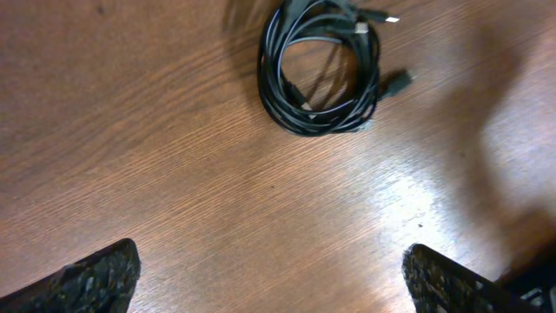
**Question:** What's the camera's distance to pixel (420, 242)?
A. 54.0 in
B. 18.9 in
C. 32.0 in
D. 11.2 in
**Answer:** D. 11.2 in

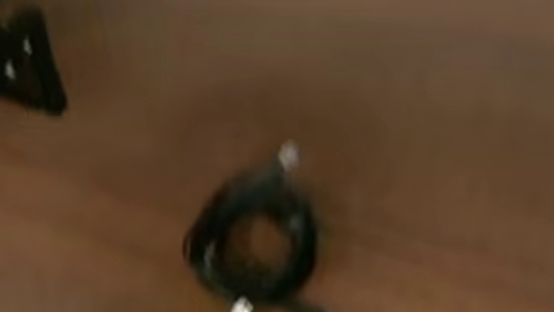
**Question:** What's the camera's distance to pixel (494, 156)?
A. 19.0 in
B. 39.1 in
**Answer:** A. 19.0 in

